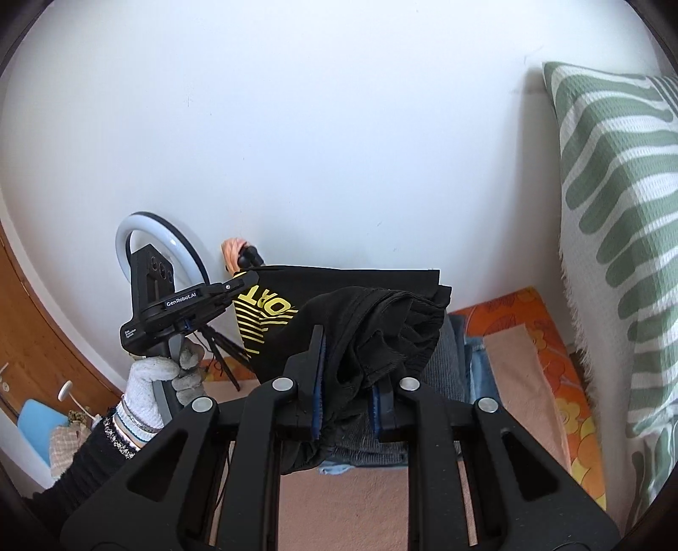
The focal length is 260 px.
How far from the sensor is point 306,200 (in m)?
0.393

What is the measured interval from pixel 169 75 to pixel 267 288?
1.331 ft

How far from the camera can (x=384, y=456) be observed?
237 millimetres

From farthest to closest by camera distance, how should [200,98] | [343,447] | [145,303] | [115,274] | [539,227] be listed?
[115,274], [539,227], [200,98], [343,447], [145,303]

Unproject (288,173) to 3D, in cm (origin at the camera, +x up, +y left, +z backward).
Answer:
(14.3, 7.6, -37.0)

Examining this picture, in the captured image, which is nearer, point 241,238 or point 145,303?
point 145,303

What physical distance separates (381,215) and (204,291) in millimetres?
271

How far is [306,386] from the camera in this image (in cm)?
7.8

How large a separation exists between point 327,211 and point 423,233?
156 millimetres

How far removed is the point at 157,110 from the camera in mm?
309

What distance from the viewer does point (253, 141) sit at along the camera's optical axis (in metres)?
0.344

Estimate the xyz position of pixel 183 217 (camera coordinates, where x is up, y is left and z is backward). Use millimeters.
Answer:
(97, 294, -427)

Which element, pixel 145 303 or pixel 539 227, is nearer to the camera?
pixel 145 303

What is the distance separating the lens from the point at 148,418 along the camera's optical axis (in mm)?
194

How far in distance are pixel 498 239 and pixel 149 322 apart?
50.0 centimetres

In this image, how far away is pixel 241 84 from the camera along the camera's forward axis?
292mm

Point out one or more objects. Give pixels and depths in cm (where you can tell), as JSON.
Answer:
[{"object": "beige bed cover", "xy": [526, 382], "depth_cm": 29.1}, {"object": "striped pillow", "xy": [615, 212]}, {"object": "black pants", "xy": [339, 313]}]

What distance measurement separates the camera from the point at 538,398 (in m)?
0.259
